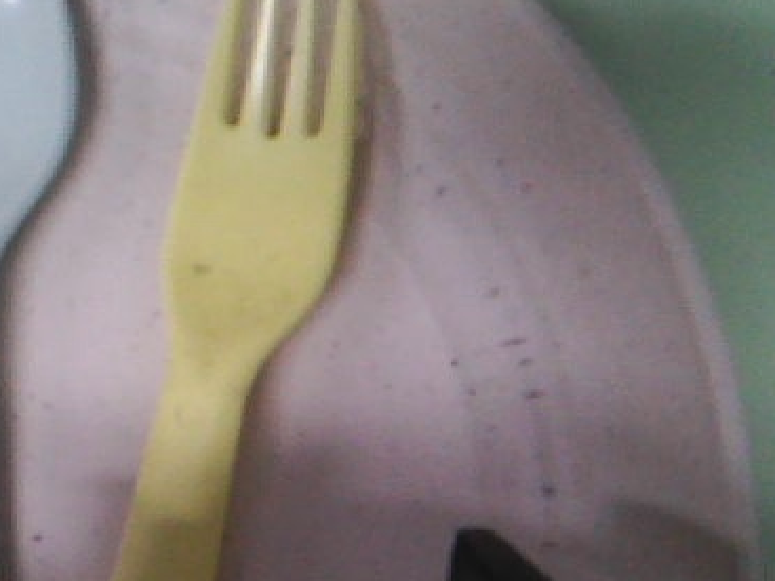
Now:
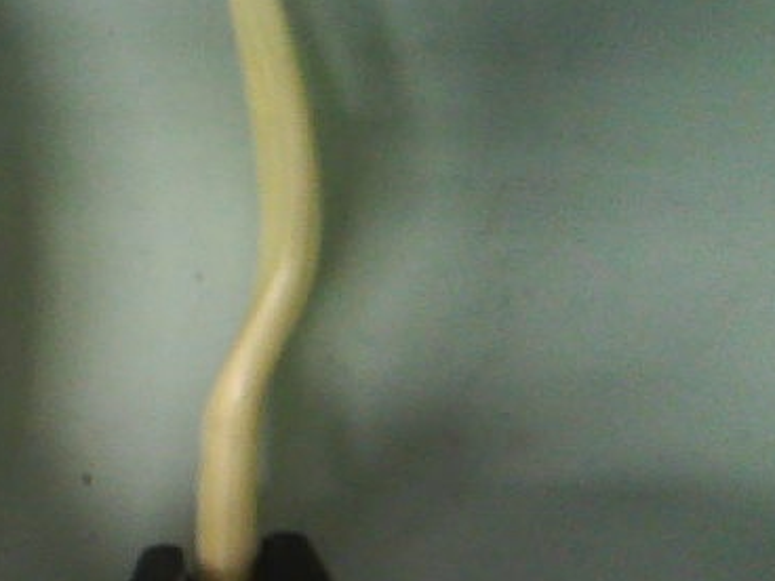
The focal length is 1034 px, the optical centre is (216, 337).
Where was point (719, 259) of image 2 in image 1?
out of view
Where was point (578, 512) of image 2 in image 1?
out of view
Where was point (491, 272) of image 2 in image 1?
out of view
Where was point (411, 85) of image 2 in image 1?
out of view
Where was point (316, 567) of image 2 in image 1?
on the gripper
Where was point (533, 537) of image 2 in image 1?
out of view
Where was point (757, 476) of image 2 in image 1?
out of view
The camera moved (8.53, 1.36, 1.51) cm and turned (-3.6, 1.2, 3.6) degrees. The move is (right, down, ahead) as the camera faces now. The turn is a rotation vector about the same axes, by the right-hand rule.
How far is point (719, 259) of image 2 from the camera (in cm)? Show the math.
In image 1: out of view, so can't triangulate
Depth ≈ 12.9 cm
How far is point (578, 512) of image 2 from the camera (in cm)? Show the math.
In image 1: out of view, so can't triangulate
Depth ≈ 12.9 cm
